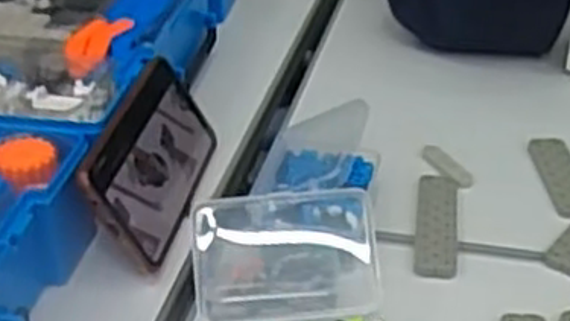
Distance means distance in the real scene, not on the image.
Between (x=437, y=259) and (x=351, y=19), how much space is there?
1.144ft

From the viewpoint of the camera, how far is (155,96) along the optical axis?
643mm

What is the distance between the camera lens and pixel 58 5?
77.4cm

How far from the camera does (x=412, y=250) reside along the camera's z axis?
587 mm

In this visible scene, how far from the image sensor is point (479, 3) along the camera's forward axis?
2.520ft

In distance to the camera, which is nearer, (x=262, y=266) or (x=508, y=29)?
(x=262, y=266)

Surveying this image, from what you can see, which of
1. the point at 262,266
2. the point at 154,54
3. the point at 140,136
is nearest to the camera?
the point at 262,266

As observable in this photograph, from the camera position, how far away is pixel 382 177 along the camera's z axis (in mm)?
650

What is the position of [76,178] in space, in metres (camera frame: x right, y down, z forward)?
(-0.114, 0.010, 0.542)

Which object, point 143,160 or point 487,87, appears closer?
point 143,160

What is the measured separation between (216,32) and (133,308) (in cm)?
33.4

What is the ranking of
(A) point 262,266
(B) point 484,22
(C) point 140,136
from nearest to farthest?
(A) point 262,266, (C) point 140,136, (B) point 484,22

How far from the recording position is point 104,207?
0.546m

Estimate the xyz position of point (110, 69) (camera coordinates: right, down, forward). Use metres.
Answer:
(-0.117, -0.061, 0.669)

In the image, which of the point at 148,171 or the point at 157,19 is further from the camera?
the point at 157,19

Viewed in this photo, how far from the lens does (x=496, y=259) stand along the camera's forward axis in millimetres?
583

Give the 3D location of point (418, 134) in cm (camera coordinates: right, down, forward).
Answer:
(9.4, -1.8, 70.3)

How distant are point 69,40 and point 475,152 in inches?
11.46

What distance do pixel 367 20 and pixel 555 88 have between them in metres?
0.180

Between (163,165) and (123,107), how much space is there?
1.72 inches

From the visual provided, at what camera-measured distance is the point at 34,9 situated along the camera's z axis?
74.2 centimetres

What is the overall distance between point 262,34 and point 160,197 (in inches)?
10.75

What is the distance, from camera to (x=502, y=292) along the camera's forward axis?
0.556 metres
